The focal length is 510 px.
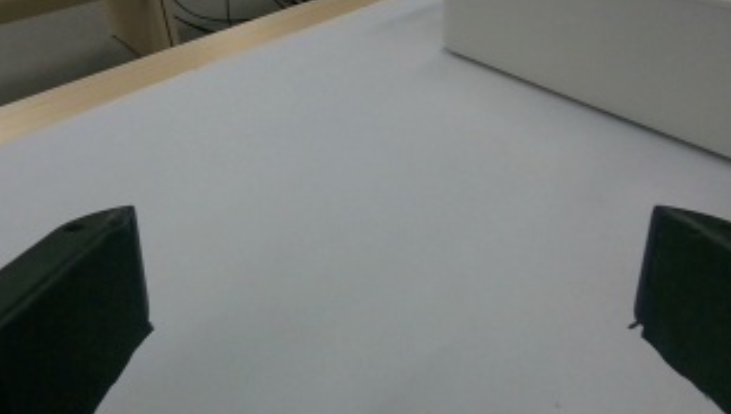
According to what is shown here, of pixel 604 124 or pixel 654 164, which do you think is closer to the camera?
pixel 654 164

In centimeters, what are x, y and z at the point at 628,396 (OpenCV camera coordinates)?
(10.6, 7.6, 21.2)

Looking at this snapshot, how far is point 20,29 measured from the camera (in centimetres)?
204.0

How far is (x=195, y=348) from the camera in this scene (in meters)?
0.22

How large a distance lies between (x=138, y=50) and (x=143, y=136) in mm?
1739

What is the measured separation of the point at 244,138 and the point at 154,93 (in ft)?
0.33

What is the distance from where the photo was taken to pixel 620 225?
0.29m

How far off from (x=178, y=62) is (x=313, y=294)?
0.32 m

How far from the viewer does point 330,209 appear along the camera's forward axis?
0.29 m

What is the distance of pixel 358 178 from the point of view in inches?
12.35

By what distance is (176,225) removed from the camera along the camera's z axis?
27.8 cm

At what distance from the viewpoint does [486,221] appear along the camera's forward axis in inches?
11.31

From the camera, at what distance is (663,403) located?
21.0 centimetres

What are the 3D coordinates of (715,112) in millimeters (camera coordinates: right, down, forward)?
(213, -58, 316)

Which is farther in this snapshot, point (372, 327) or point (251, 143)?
point (251, 143)

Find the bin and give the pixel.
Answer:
(656, 46)

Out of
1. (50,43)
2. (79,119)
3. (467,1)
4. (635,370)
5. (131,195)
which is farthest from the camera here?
(50,43)
